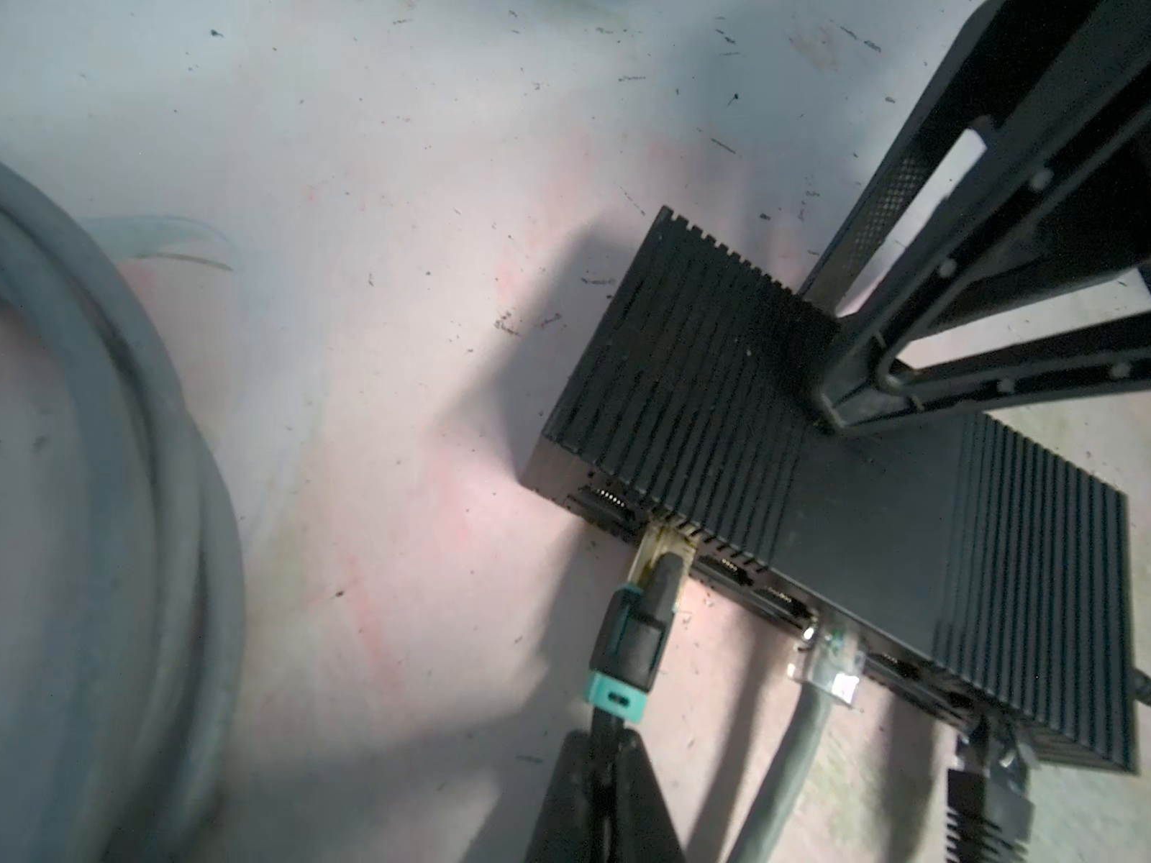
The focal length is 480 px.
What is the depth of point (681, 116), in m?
0.17
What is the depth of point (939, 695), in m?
0.12
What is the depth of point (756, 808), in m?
0.10
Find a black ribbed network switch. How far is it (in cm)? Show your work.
Pixel: (936, 528)
Edge pixels: (590, 343), (1131, 649)
Apparent size = √((1131 - 590)² + (649 - 343)²) = 622 px
True size ≈ 14.2 cm
Depth = focal length × true size / apparent size = 480 × 14.2 / 622 = 11.0 cm
